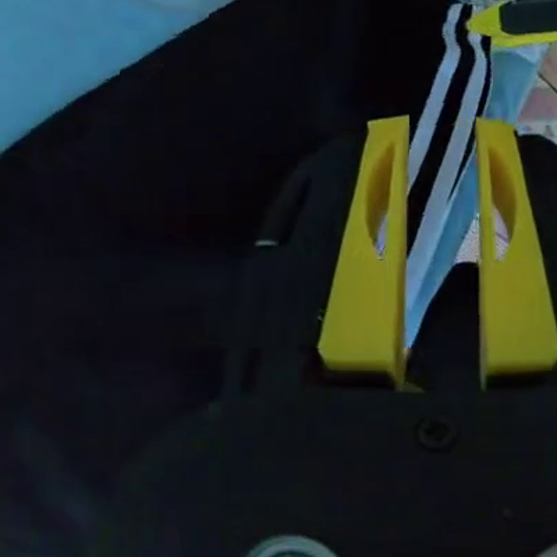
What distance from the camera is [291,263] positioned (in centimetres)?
8.7

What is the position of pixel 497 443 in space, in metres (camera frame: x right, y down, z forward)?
(0.028, 0.026, 0.050)

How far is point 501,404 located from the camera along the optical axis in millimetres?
53

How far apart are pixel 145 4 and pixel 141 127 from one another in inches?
4.62

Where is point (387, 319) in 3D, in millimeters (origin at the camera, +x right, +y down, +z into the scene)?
(20, 8, 73)

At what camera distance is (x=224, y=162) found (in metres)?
0.235

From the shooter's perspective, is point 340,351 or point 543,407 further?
point 340,351

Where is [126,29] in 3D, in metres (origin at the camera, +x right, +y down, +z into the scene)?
(-0.131, -0.168, 0.259)

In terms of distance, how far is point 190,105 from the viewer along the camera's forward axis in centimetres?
23.7

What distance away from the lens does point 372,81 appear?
243mm

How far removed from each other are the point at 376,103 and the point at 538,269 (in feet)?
0.694

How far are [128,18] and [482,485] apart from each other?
1.102ft

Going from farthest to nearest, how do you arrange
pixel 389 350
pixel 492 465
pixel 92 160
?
pixel 92 160, pixel 389 350, pixel 492 465

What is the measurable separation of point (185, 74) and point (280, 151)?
0.084 meters

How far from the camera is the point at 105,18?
0.841 ft

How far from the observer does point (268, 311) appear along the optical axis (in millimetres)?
83

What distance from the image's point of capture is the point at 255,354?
7.8cm

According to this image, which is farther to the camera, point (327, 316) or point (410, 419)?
point (327, 316)

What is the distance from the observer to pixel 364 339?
73mm

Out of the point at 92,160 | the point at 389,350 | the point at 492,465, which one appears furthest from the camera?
the point at 92,160

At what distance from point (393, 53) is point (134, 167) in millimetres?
196

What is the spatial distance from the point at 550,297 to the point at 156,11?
0.322 meters

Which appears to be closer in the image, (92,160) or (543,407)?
(543,407)
